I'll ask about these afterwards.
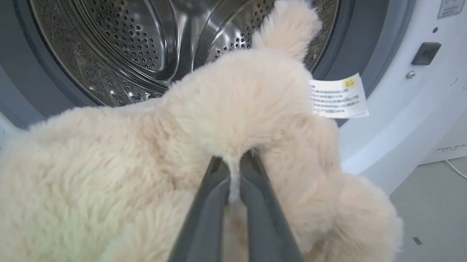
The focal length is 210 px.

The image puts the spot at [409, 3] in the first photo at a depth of 5.9 inches.
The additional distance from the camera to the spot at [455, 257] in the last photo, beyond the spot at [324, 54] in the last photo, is 8.7 inches.
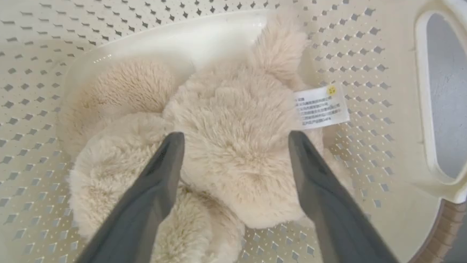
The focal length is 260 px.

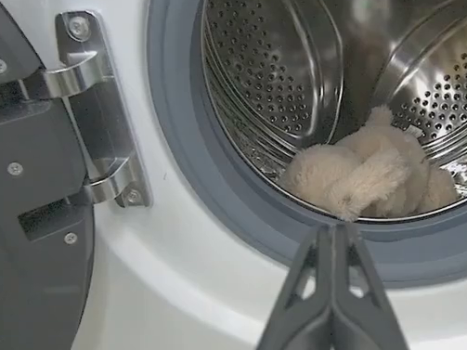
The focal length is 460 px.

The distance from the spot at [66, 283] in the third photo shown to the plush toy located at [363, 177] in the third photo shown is 10.4 inches.
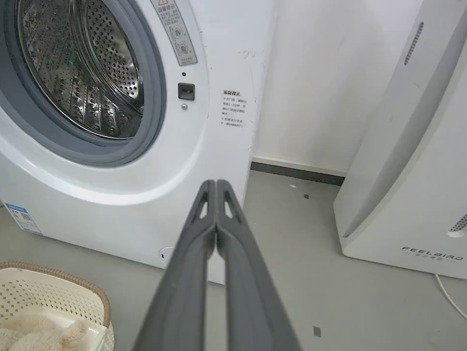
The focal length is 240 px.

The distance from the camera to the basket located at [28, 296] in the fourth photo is 18.7 inches.
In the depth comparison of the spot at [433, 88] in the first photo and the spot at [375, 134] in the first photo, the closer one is the spot at [433, 88] in the first photo.
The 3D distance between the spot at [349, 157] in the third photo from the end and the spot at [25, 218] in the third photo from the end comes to 10.4 inches.
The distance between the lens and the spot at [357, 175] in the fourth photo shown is 27.2 inches.
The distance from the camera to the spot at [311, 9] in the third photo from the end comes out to 8.9 inches.
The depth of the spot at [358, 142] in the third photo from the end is 9.1 inches.
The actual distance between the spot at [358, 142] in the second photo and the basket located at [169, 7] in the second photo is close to 7.9 inches.
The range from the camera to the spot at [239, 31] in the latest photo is 10.0 inches.
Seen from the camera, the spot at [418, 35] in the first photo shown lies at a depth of 6.7 inches.
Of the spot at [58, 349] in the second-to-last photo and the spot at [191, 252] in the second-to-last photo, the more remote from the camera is the spot at [191, 252] in the second-to-last photo.
